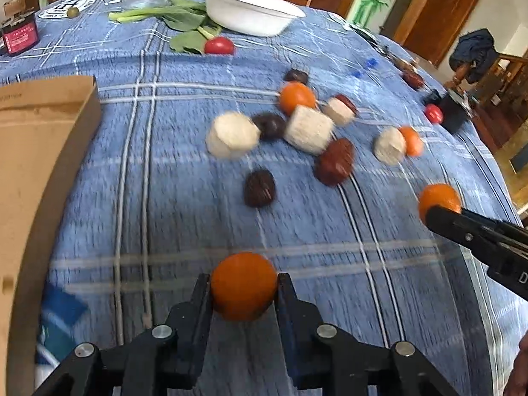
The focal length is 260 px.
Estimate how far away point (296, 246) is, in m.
0.156
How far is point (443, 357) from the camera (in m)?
0.130
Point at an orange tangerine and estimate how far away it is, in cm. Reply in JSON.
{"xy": [243, 286], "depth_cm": 10.4}
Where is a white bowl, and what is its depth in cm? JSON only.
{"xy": [250, 9], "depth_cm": 24.6}
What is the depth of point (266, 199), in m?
0.156
